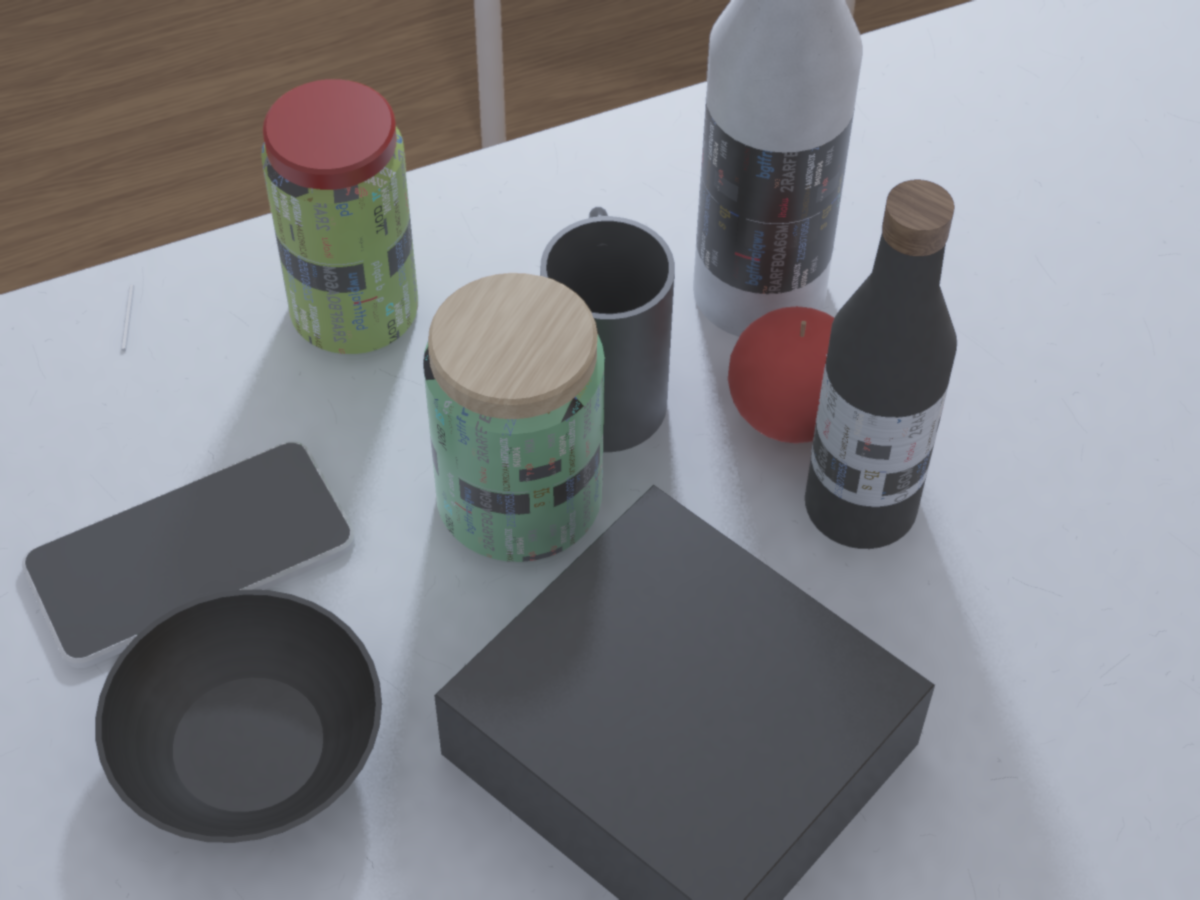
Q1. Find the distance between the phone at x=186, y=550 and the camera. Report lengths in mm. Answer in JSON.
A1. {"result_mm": 1054}

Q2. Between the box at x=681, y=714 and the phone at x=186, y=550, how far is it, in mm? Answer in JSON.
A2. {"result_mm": 282}

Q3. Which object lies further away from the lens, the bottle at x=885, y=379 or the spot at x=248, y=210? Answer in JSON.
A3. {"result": "spot at x=248, y=210"}

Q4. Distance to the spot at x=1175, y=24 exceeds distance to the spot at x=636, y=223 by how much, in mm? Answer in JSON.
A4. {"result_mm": 252}

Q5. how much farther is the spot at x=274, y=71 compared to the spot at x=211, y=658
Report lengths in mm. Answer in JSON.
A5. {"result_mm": 1483}

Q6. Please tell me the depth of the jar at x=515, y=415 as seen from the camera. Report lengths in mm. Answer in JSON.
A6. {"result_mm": 958}

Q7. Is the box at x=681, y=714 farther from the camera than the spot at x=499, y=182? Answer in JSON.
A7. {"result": false}

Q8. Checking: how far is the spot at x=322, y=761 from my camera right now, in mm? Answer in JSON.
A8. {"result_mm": 988}

